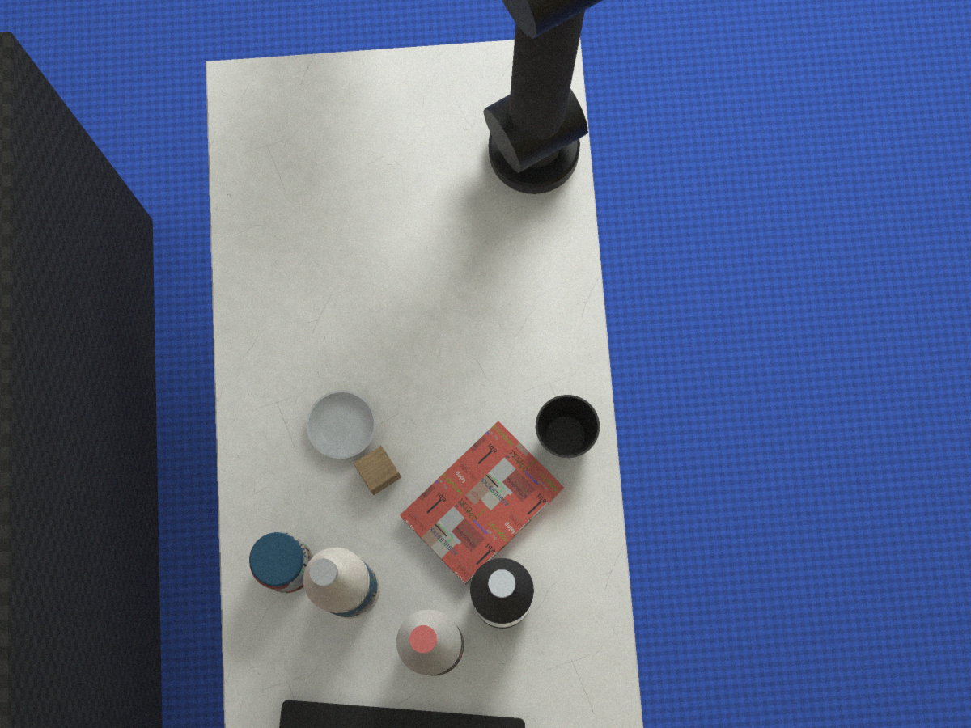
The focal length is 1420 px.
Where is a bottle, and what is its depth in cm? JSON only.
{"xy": [430, 643], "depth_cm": 156.7}
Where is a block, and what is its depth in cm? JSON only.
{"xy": [377, 470], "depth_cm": 186.9}
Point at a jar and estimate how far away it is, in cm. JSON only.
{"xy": [279, 561], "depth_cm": 178.8}
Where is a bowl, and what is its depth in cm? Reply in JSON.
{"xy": [341, 424], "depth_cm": 192.5}
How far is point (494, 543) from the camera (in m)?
1.865
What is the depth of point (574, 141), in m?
1.918
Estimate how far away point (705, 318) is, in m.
2.668
